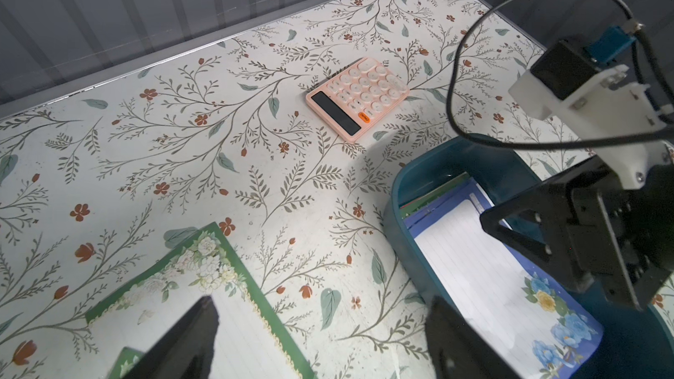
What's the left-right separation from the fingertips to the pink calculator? Right 5.2 centimetres
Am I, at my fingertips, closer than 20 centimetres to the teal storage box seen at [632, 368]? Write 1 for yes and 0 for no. 0
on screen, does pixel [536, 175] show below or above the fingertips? Above
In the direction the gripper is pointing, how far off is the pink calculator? Approximately 30.5 centimetres
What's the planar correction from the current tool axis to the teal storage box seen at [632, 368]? Right 27.0 centimetres, down 17.8 centimetres
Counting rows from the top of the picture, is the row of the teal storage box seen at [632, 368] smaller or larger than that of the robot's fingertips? Larger
